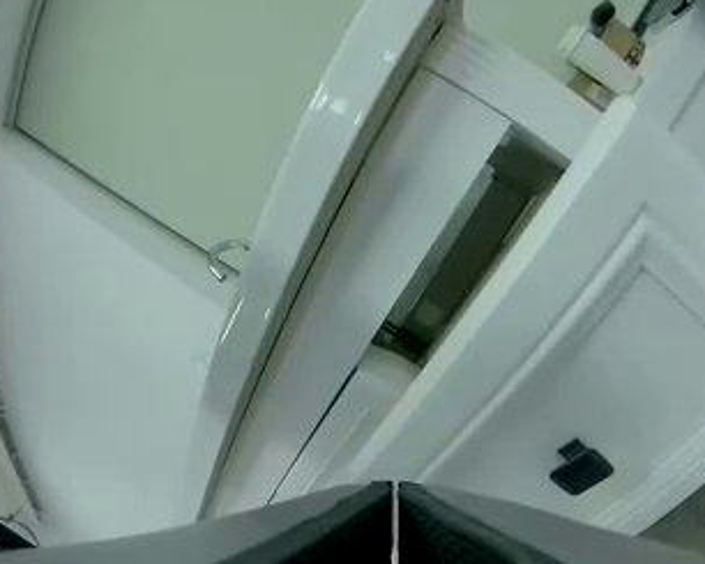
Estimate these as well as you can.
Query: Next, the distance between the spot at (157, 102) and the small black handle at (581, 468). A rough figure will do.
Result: ~137 centimeters
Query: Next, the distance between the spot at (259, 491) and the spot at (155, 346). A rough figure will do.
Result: ~81 centimeters
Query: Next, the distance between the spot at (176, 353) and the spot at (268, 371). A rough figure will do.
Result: ~85 centimeters
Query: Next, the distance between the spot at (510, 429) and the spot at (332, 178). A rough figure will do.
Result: ~22 centimeters
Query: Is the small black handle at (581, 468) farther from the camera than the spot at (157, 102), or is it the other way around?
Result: the spot at (157, 102)
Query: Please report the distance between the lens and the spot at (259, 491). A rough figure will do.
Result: ~49 centimeters
